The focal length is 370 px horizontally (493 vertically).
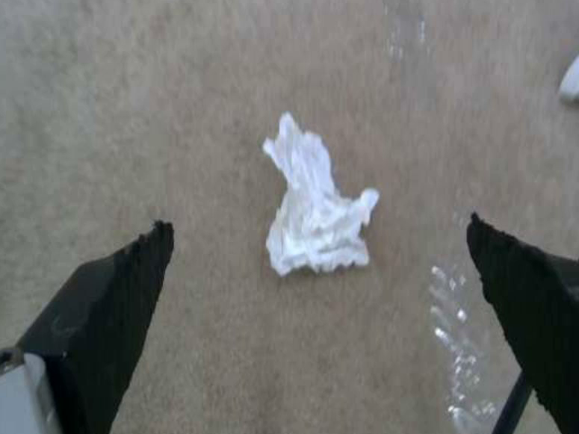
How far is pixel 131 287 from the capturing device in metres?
0.096

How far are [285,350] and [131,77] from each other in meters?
0.264

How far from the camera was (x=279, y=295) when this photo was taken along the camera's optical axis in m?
0.294

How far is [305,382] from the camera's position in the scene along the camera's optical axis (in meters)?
0.267

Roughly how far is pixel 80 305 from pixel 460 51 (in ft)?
1.499

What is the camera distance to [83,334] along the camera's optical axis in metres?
0.075

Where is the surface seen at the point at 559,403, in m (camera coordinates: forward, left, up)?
(0.086, -0.066, -0.034)

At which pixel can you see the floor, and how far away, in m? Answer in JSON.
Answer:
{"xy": [158, 116], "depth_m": 0.360}

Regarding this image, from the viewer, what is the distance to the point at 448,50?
429 mm

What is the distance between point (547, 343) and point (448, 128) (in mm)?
318

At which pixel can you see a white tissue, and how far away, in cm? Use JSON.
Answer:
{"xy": [315, 217], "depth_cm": 30.2}

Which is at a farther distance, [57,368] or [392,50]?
[392,50]

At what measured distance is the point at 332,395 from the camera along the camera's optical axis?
0.265 meters

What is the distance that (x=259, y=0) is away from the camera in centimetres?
44.2

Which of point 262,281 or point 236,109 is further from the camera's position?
point 236,109

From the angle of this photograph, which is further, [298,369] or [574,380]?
[298,369]

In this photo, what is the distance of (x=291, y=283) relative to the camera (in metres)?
0.299

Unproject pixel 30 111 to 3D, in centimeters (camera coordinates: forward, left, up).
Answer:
(35.3, 24.8, 7.5)

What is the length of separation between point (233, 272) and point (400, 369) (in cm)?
14.3
